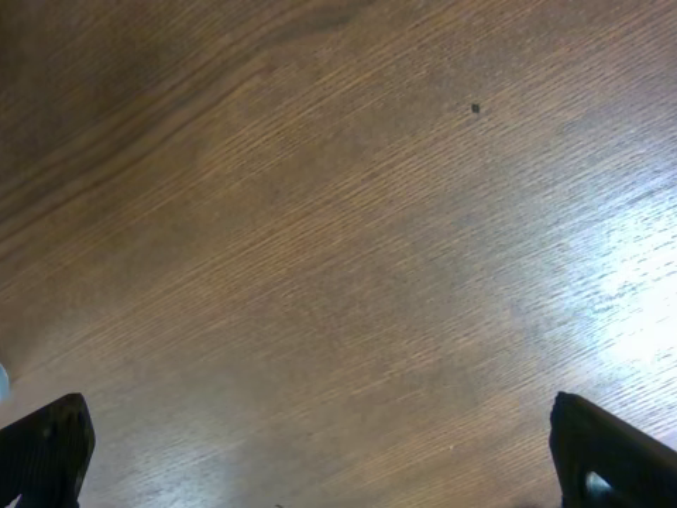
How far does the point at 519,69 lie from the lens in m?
0.23

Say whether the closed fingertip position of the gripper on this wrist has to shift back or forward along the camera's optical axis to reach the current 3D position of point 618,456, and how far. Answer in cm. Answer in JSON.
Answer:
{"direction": "back", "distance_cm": 2.0}

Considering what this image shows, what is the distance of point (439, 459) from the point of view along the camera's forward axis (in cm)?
28.6

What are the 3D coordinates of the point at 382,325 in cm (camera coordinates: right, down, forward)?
(2.5, 4.1, 26.6)

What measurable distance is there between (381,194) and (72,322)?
204 millimetres

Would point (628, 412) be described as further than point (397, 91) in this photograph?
Yes

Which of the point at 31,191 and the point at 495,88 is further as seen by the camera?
the point at 31,191

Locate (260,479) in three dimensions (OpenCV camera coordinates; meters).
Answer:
(-0.051, 0.147, 0.296)

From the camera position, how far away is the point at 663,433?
276mm

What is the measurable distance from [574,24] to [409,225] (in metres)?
0.12

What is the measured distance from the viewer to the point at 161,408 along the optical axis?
286 millimetres

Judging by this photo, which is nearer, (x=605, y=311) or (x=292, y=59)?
(x=292, y=59)

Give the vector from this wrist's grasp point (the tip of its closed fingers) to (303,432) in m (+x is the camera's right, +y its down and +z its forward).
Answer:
(-0.016, 0.077, 0.191)

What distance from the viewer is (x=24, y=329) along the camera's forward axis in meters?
0.28

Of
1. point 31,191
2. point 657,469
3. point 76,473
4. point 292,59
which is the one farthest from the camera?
point 31,191

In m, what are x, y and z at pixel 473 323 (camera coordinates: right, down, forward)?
(0.076, 0.039, 0.263)

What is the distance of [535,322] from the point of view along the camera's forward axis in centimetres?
26.2

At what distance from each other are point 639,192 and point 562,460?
200 millimetres

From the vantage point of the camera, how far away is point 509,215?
0.25m

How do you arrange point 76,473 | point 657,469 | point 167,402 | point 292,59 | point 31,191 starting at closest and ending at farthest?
point 657,469 → point 76,473 → point 292,59 → point 31,191 → point 167,402

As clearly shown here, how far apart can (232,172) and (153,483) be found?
0.22 meters

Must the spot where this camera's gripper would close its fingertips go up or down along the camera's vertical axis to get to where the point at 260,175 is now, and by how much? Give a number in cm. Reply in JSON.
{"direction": "up", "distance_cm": 7.7}

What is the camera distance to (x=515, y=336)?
26.4cm

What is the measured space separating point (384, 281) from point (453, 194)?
6.0 centimetres

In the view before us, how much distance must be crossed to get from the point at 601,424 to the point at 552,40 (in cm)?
20.3

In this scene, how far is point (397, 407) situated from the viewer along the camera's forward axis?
279 millimetres

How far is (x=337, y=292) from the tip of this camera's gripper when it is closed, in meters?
0.17
